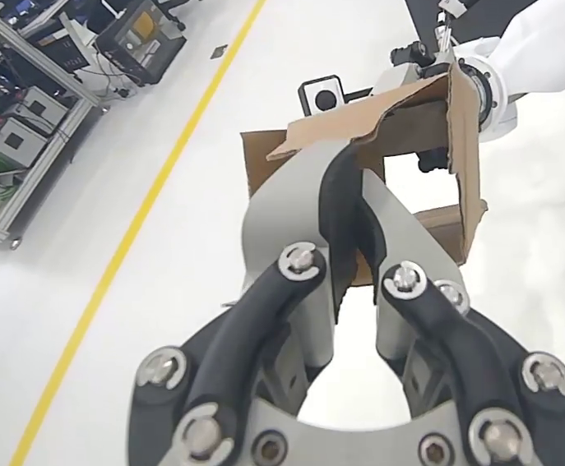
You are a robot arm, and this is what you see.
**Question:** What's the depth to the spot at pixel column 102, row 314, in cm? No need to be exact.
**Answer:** That's 200cm.

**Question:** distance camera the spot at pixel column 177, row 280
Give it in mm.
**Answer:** The spot at pixel column 177, row 280 sits about 1818mm away.

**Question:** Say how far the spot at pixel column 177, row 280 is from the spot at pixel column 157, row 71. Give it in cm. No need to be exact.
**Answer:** That's roughly 178cm.

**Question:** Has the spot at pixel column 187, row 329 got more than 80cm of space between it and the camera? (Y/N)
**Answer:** Y

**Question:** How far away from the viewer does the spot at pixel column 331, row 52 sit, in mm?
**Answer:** Roughly 1953mm from the viewpoint.

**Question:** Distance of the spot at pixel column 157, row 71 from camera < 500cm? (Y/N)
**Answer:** Y

